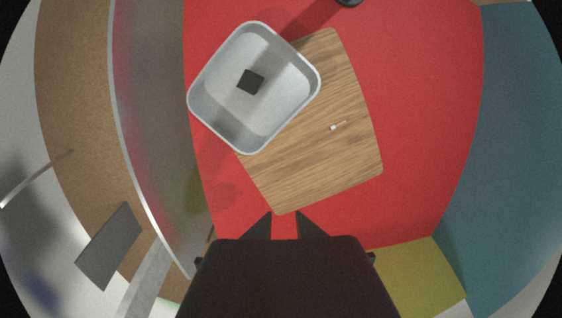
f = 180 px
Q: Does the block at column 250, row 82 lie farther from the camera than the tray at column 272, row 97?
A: No.
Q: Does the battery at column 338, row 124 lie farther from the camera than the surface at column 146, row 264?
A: No.
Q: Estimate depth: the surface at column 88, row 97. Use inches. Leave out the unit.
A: 42.8
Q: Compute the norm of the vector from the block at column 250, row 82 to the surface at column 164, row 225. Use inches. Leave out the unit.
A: 19.1
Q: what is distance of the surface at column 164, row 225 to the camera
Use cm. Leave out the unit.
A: 47.0
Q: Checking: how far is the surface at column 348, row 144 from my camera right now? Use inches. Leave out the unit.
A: 18.8
